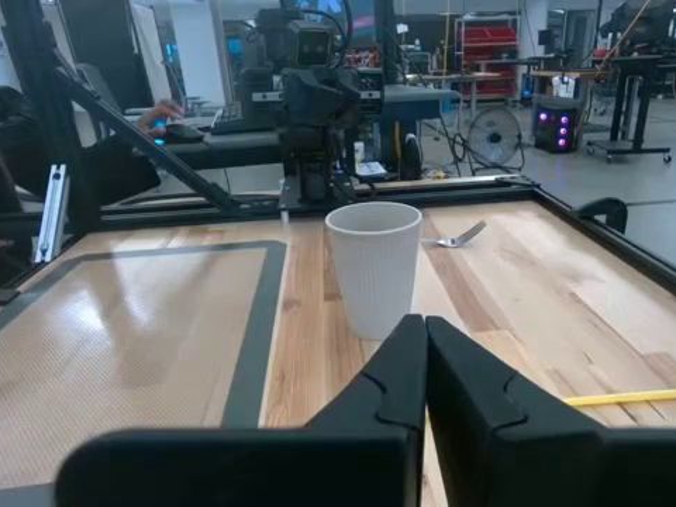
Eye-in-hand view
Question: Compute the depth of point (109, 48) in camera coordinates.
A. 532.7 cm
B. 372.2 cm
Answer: B

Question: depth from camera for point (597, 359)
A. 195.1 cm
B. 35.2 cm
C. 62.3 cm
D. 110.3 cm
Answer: B

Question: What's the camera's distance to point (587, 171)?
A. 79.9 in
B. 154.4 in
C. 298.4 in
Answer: B

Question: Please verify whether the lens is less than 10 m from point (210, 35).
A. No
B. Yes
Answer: B

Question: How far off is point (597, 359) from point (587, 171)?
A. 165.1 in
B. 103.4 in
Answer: A

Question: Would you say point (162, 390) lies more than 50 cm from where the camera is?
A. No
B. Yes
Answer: A

